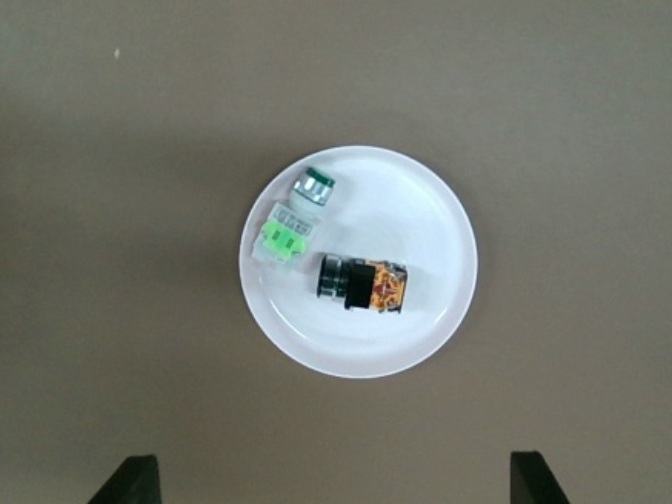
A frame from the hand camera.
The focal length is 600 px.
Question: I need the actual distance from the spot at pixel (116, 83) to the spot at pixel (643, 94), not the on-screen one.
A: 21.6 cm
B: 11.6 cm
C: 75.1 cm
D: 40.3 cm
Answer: D

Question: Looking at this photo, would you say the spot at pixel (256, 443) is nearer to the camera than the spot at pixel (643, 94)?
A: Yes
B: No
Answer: B

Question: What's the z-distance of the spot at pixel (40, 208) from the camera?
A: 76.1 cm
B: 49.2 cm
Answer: B

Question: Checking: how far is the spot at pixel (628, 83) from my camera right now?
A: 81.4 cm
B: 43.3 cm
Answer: B

